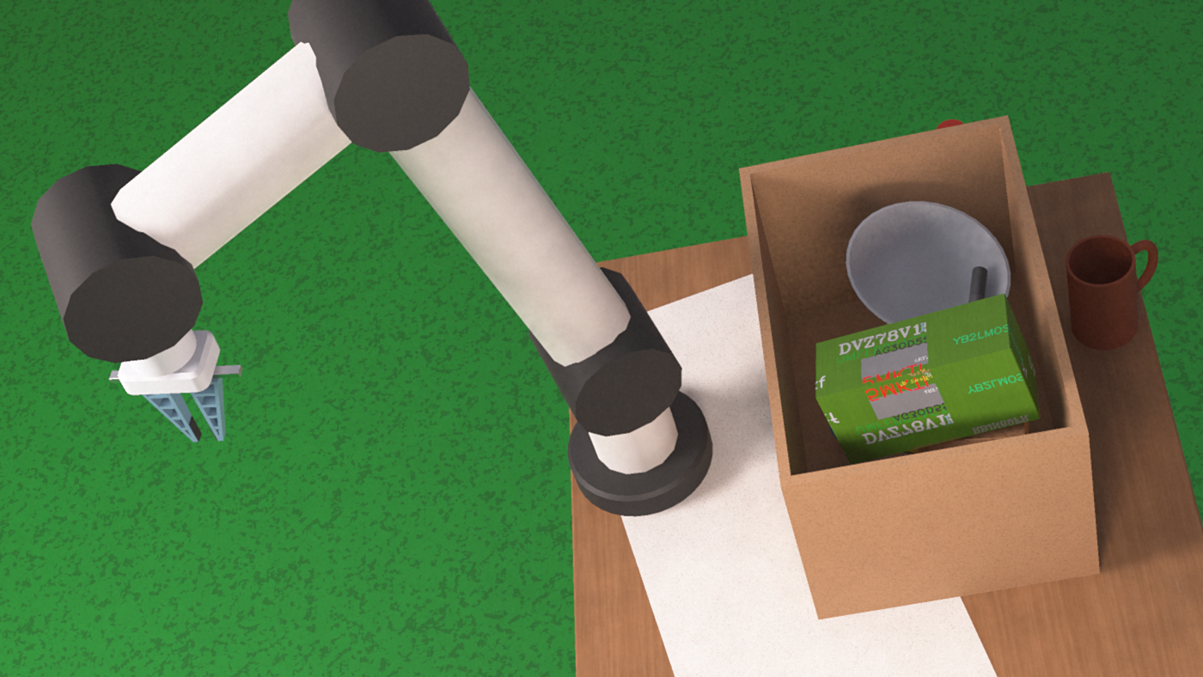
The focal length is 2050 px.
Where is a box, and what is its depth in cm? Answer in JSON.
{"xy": [926, 380], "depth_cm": 174.0}
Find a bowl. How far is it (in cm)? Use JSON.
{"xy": [922, 259], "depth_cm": 195.8}
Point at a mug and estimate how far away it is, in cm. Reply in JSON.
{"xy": [1106, 289], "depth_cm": 195.5}
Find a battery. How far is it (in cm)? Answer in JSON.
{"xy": [978, 283], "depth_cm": 191.7}
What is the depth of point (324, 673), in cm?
313.6
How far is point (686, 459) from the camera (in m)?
2.017
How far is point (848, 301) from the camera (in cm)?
213.3
